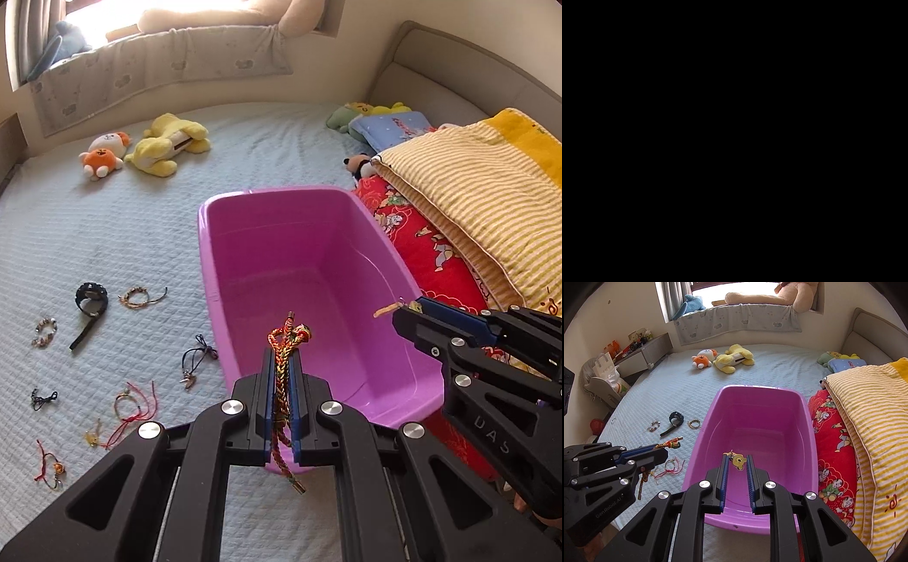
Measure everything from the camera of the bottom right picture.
farther from camera: the small yellow bear charm @ (738,460) or pixel (762,326)? Return JSON. Answer: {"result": "pixel (762,326)"}
Which has the larger distance to the camera, pixel (668,376) or pixel (765,528)? Return JSON. Answer: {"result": "pixel (668,376)"}
How much distance separates the camera from pixel (753,476) (cm)? Round it. Return JSON. Answer: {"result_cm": 9}
At what distance from the camera does pixel (642,400) appear (cm)? Round it. Return JSON. Answer: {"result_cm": 70}
How far off is pixel (738,463) from whoever took this picture (cm)? Round it. Return JSON. Answer: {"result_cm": 12}
Range to pixel (817,337) (cm)? Round it. Return JSON. Answer: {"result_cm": 80}
Estimate, in the real 3D scene, the distance from pixel (817,337) to the small yellow bear charm @ (738,460). [cm] Round it. Return JSON. Answer: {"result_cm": 130}
